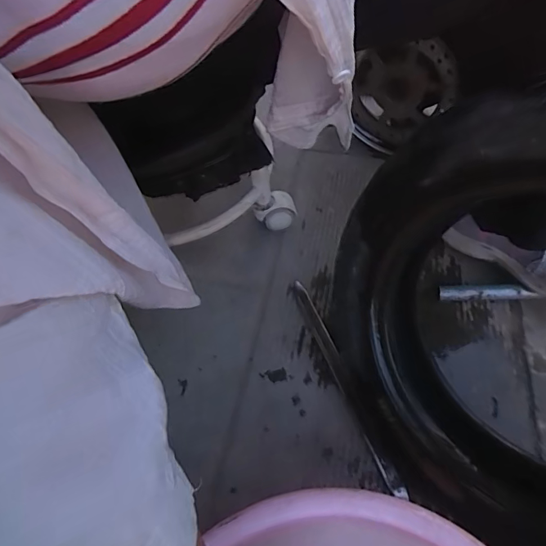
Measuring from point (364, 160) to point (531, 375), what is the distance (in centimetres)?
41.2

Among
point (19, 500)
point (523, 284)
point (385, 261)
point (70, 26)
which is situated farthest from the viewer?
point (523, 284)

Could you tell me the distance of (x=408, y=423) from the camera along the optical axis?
0.410 meters

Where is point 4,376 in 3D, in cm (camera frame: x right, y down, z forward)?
(-11.9, 4.6, 18.5)

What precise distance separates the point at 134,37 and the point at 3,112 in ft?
0.214

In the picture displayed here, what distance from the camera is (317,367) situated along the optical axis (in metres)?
0.528

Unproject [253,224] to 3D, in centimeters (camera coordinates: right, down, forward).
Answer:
(-3.1, -7.4, 64.7)

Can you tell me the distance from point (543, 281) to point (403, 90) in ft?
1.045

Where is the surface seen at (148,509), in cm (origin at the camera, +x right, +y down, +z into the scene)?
(-6.3, 11.9, 21.0)

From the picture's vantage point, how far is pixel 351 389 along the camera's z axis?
506mm

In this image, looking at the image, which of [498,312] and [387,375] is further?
[498,312]

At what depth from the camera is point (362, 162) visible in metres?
0.717

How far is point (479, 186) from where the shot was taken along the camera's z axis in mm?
291

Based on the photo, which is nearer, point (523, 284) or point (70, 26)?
point (70, 26)

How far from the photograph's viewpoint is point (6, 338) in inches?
7.22

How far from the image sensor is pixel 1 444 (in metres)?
0.189

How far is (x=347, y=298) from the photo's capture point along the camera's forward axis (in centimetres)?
41.9

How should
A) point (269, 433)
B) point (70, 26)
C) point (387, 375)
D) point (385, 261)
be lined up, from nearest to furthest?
point (70, 26), point (385, 261), point (387, 375), point (269, 433)

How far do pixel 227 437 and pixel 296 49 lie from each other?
40.8 centimetres

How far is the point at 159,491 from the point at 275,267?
1.375 ft

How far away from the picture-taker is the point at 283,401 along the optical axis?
1.657ft

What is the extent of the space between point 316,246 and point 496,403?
0.310m

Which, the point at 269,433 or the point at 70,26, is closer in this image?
the point at 70,26
